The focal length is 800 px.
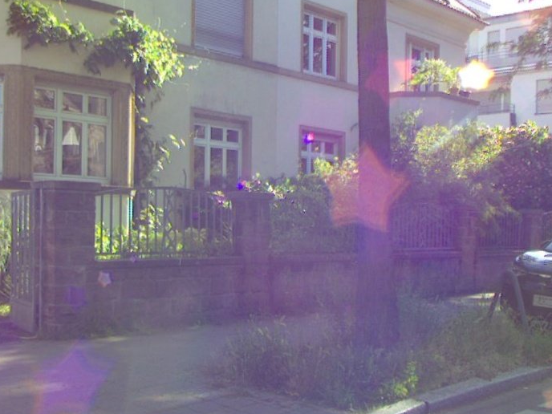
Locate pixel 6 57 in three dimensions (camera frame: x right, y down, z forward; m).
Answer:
(-4.49, -2.41, 12.85)

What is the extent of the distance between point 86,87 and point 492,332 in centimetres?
807

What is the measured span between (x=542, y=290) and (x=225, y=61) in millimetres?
10602

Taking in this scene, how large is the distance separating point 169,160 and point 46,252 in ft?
27.2

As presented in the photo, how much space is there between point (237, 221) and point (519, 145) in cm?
1563

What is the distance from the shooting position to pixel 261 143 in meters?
19.7

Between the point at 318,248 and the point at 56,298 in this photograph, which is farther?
the point at 318,248

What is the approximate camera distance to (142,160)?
1661 centimetres

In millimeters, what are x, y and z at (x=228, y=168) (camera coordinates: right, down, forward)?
(-1192, -913, 19376)

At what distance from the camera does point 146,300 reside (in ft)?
32.8

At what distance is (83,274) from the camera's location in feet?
30.3

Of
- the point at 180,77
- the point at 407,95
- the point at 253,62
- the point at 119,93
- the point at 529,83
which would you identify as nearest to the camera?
the point at 119,93

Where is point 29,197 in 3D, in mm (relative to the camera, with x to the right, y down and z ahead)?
(-2983, -110, 9337)

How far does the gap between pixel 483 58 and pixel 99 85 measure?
33.4 metres

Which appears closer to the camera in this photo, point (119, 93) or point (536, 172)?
point (119, 93)

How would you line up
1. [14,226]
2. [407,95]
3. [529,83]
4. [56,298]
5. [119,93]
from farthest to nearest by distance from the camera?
[529,83] → [407,95] → [119,93] → [14,226] → [56,298]

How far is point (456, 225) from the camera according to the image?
16.8 metres

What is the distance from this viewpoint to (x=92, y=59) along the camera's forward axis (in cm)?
1391

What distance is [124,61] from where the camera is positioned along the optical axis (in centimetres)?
1459

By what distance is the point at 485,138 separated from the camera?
2569 cm

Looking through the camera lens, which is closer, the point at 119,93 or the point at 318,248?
the point at 318,248

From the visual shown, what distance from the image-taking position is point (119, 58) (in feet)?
47.7

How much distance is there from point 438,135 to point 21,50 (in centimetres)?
1416
